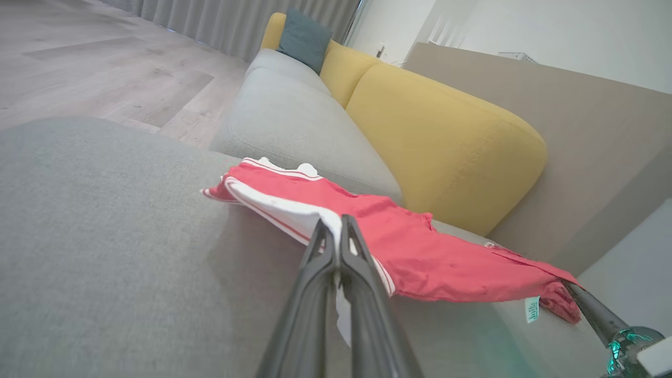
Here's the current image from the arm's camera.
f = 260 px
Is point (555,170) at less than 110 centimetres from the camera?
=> yes
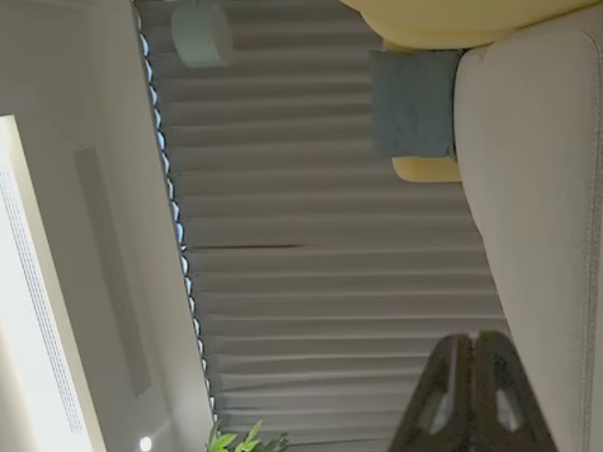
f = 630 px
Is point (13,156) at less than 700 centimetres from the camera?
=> yes
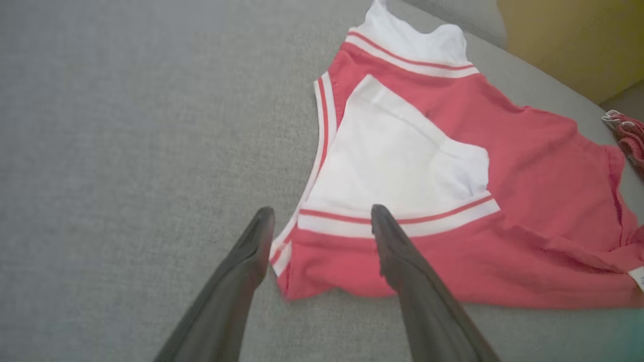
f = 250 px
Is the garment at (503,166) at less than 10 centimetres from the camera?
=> no
